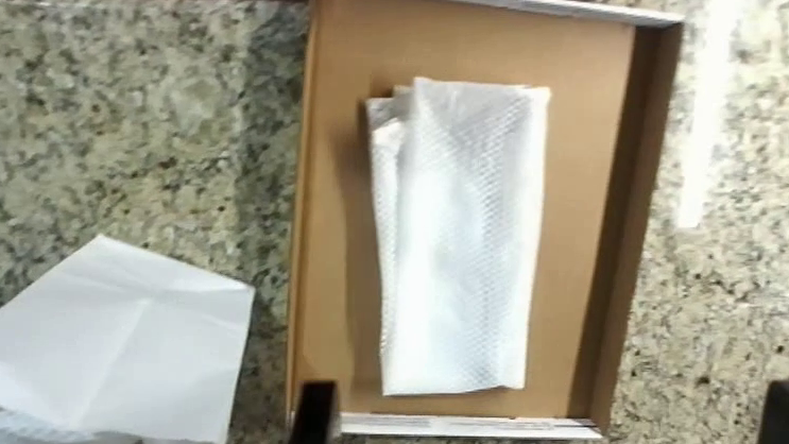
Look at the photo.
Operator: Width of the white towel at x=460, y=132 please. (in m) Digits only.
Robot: 0.148
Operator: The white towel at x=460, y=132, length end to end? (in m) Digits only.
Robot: 0.273
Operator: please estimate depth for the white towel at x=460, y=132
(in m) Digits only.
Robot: 0.652
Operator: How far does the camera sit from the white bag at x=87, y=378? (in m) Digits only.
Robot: 0.426
